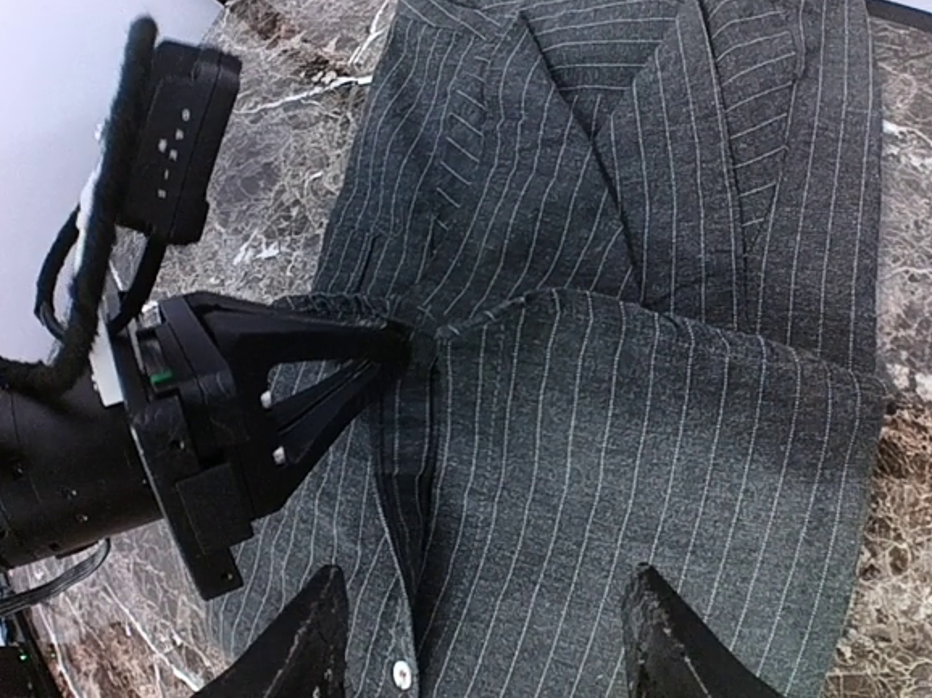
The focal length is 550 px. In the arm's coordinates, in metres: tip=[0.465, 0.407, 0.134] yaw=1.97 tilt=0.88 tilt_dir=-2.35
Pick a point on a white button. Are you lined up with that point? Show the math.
White button: at (402, 677)
Where the gripper would land if it went straight down: (598, 550)
Offset right in the image ≈ -0.077 m
Offset up in the image ≈ -0.057 m
Image right, in the arm's axes = (cos(yaw), sin(yaw)) = (cos(1.97), sin(1.97)) = (-0.389, 0.921)
Image up, in the arm's axes = (-sin(yaw), cos(yaw)) = (-0.921, -0.389)
Move = offset right * image right + offset up * image up = -0.077 * (-0.389, 0.921) + (-0.057) * (-0.921, -0.389) = (0.082, -0.049) m
Goal = tip + move = (0.465, 0.407) + (0.082, -0.049) = (0.547, 0.358) m
Distance to move = sqrt(0.082^2 + (-0.049)^2) = 0.096 m
Lined up (within 0.02 m)? 0.096 >= 0.02, so no
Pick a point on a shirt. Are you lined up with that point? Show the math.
Shirt: at (487, 618)
Where the gripper would land if it went straight down: (598, 550)
Offset right in the image ≈ -0.042 m
Offset up in the image ≈ -0.027 m
Image right, in the arm's axes = (cos(yaw), sin(yaw)) = (cos(1.97), sin(1.97)) = (-0.389, 0.921)
Image up, in the arm's axes = (-sin(yaw), cos(yaw)) = (-0.921, -0.389)
Move = offset right * image right + offset up * image up = -0.042 * (-0.389, 0.921) + (-0.027) * (-0.921, -0.389) = (0.041, -0.028) m
Goal = tip + move = (0.465, 0.407) + (0.041, -0.028) = (0.506, 0.379) m
Distance to move = sqrt(0.041^2 + (-0.028)^2) = 0.050 m
Lined up (within 0.02 m)? 0.050 >= 0.02, so no
